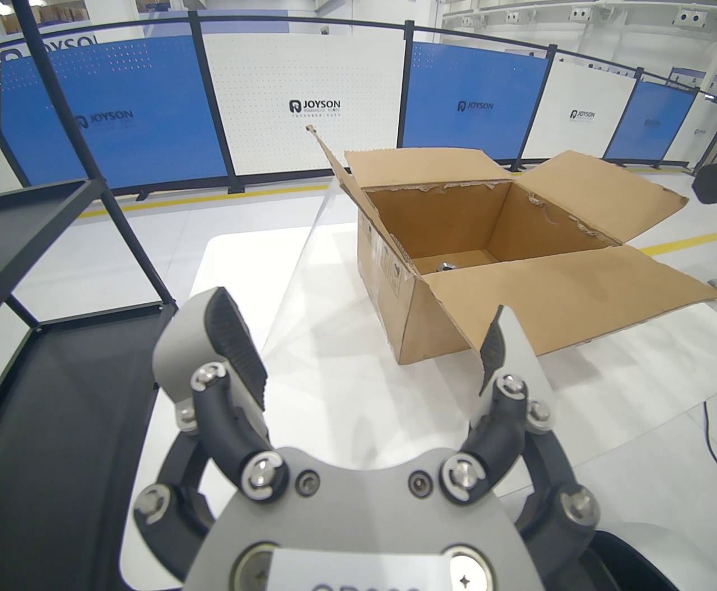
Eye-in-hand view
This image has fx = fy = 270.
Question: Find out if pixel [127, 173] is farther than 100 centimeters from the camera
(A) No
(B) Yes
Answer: B

